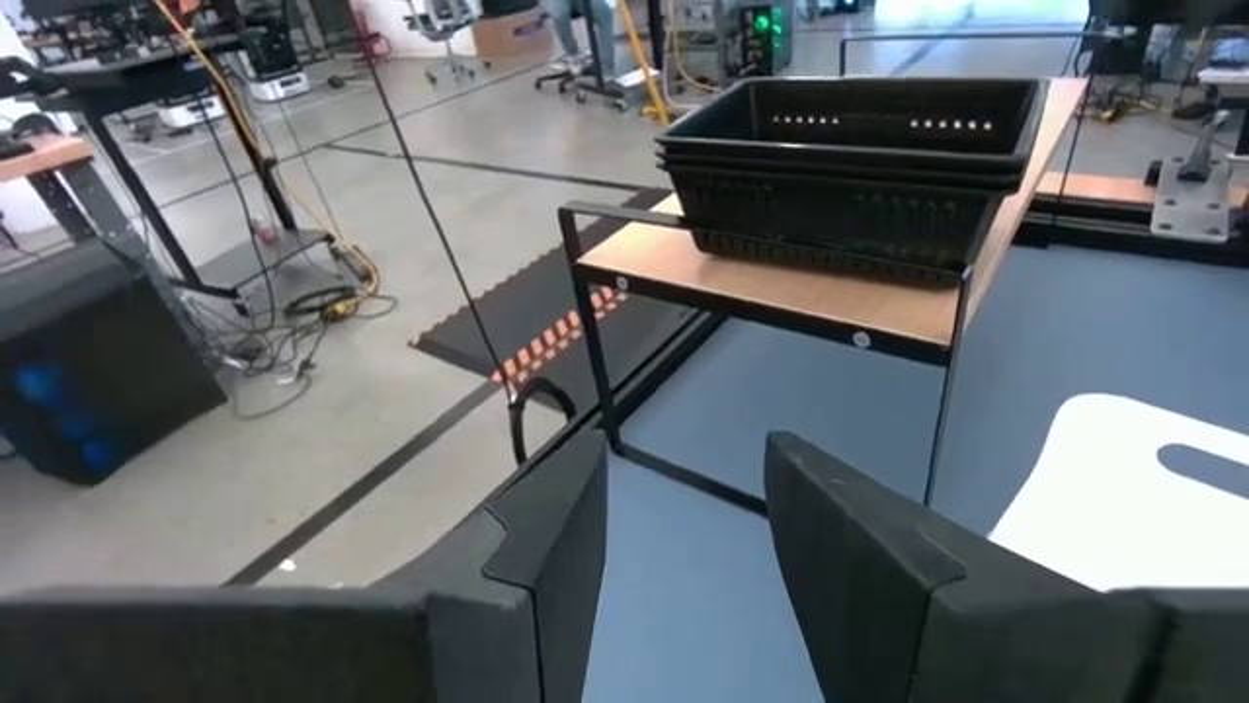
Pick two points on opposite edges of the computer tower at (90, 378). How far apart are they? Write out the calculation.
Actual size ≈ 60.7 cm
Endpoints: (20, 270), (138, 452)
Size in the image = √((138 - 20)² + (452 - 270)²) = 217 px
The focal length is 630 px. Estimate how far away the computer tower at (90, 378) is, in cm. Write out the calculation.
Distance from the camera = focal length · actual size / size in the image = 630 · 60.7 / 217 = 176.2 cm
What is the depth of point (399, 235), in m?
3.24
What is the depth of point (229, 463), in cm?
190.0
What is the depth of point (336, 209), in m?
3.63
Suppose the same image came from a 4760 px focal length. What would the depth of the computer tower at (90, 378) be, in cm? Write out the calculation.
Distance from the camera = focal length · actual size / size in the image = 4760 · 60.7 / 217 = 1331.5 cm
